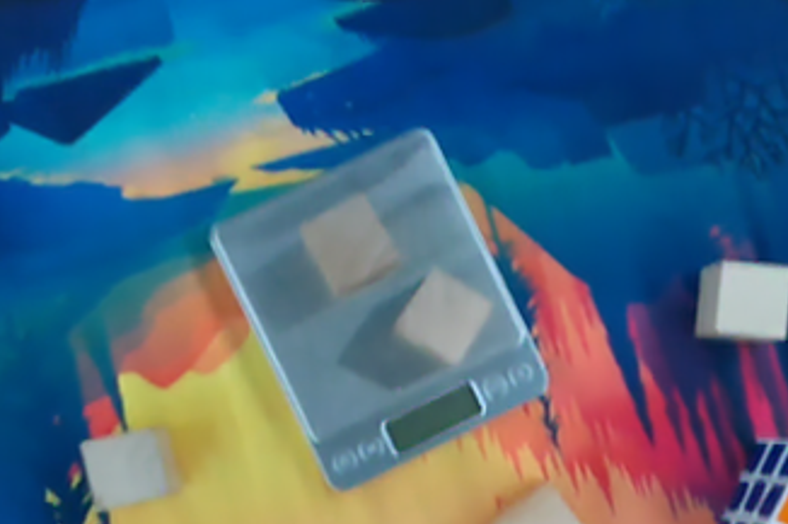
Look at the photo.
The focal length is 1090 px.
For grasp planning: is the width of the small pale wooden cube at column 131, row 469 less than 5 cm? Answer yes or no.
yes
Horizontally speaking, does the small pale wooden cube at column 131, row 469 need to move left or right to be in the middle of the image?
right
